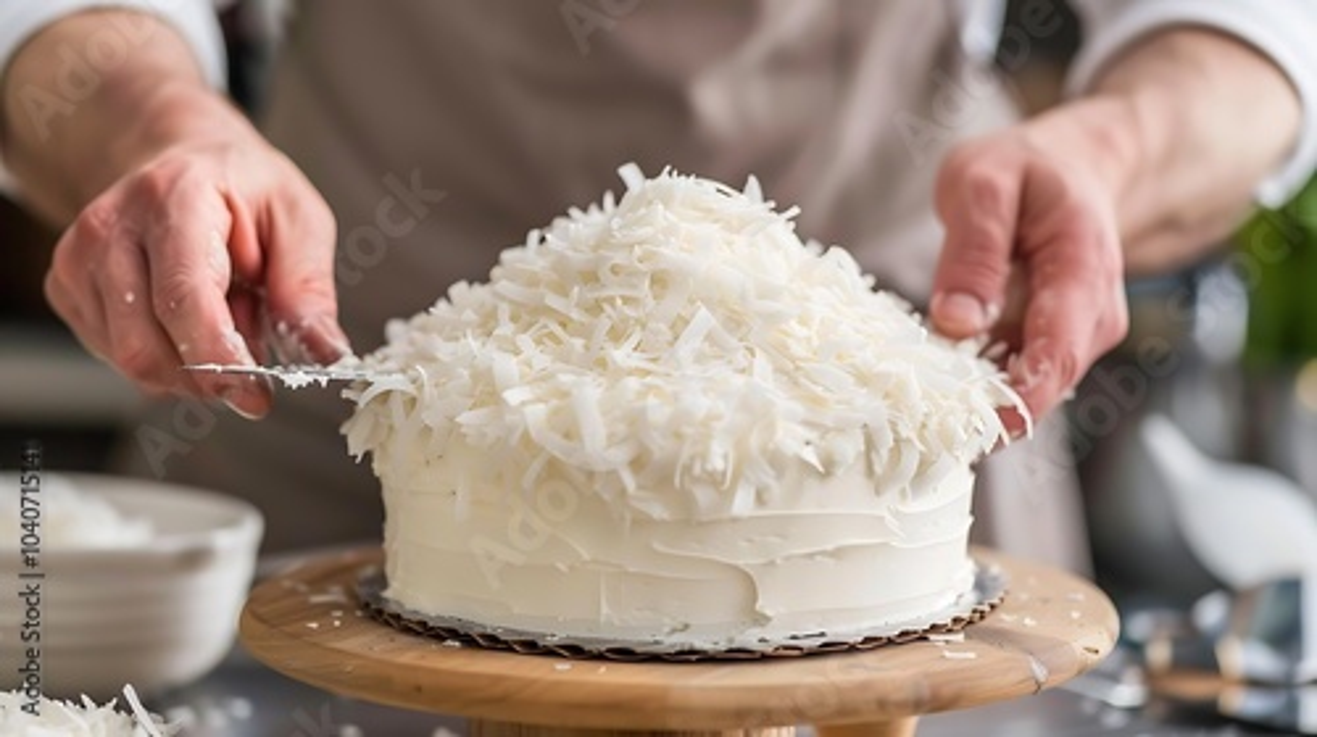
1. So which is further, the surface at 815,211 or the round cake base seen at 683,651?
The surface at 815,211.
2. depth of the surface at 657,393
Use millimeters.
Approx. 830 millimeters.
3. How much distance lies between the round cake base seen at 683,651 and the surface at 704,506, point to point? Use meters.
Approx. 0.043 meters.
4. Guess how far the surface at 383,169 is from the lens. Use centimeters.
Approx. 123.5 centimeters.
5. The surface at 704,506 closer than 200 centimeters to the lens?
Yes.
